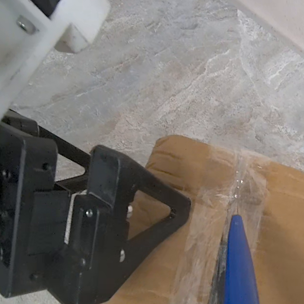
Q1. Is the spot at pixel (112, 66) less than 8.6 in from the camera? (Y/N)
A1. N.

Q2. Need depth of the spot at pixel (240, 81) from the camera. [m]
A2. 0.50 m.

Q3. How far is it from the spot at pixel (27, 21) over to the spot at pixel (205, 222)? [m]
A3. 0.13 m.

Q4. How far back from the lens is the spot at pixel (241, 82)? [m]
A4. 0.50 m.

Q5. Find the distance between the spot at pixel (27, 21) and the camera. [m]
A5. 0.17 m.

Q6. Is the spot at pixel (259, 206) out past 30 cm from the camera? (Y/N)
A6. N.

